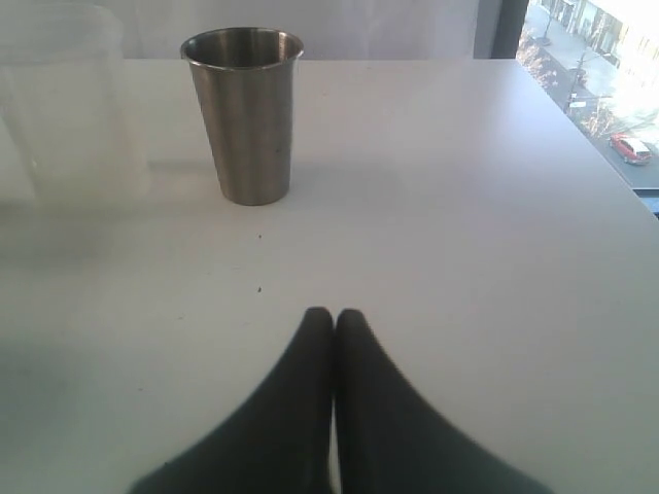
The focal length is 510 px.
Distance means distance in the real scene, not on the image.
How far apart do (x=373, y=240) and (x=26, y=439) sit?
9.83 inches

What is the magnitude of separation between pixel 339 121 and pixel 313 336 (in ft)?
1.59

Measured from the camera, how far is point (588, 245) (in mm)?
387

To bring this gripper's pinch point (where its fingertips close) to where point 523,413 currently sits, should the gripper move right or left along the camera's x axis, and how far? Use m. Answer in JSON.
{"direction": "right", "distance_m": 0.102}

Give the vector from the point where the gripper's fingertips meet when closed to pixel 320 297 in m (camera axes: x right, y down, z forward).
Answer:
(-0.007, 0.017, 0.222)

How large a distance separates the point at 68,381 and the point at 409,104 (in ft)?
1.51

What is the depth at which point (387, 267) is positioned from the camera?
367mm

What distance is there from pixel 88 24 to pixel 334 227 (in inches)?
9.04

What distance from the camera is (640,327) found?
32.0cm

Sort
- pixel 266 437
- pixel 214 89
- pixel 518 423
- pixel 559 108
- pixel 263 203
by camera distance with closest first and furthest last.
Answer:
pixel 266 437 < pixel 518 423 < pixel 214 89 < pixel 263 203 < pixel 559 108

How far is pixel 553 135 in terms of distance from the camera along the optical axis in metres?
0.54

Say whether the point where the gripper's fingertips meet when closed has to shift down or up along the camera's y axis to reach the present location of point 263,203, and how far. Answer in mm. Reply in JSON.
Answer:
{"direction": "up", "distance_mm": 51}

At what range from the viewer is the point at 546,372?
293mm

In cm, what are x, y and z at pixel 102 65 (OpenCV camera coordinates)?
(-16.0, -11.2, 36.3)

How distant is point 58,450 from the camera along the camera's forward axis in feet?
0.84

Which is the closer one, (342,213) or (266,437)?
(266,437)

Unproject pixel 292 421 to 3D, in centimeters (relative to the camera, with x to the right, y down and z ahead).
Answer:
(-0.5, 2.8, 7.2)

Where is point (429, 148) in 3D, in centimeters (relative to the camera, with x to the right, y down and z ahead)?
(10.3, -7.6, 51.3)

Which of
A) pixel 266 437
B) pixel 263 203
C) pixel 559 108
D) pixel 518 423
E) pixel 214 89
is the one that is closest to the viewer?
pixel 266 437

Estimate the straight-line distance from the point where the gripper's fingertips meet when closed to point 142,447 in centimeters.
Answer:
18.4

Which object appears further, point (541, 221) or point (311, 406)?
point (541, 221)

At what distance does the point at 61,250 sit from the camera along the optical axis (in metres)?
0.38

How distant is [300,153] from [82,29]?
0.22m

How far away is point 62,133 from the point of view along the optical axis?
369mm

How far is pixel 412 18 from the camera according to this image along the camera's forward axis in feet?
2.38

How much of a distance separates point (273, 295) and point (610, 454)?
0.684 ft

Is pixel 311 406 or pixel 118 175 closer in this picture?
pixel 311 406
